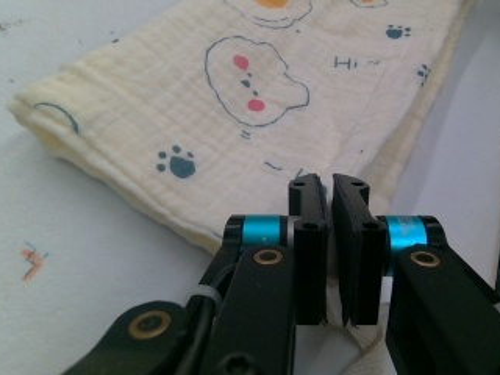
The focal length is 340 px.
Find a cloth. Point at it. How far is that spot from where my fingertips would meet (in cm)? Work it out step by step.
Where the fingertips would meet: at (321, 210), depth ≈ 11.4 cm
Cloth: at (235, 102), depth ≈ 15.3 cm
Ahead = object depth − fingertip depth = 15.3 − 11.4 = 3.9 cm
Right of the fingertips ≈ -3.5 cm
Down from the fingertips ≈ -4.6 cm
Straight-line distance = √(ahead² + right² + down²) = √(3.9² + (-3.5)² + (-4.6)²) = 7.0 cm
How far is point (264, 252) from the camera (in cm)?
7.2
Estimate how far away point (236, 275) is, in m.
0.06
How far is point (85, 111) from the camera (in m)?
0.12
